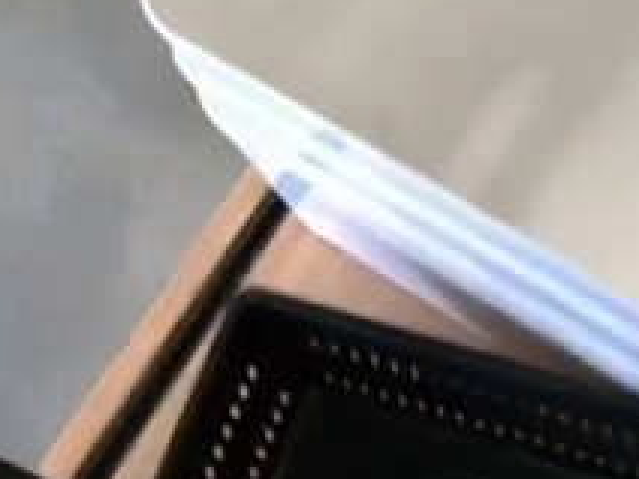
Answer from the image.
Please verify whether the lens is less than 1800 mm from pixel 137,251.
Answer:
Yes.
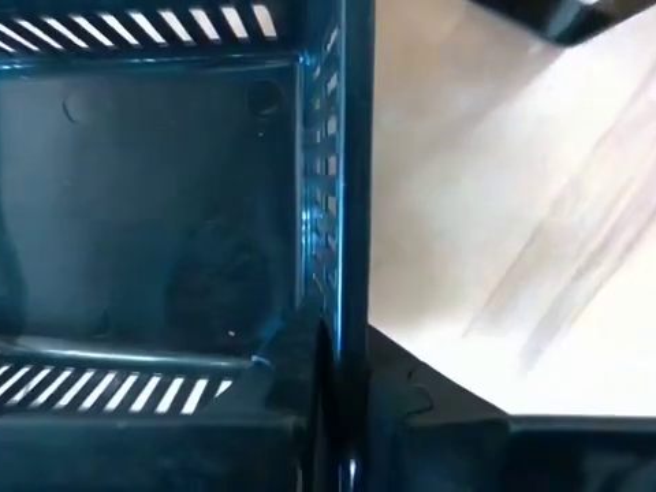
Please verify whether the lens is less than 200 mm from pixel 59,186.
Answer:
Yes.
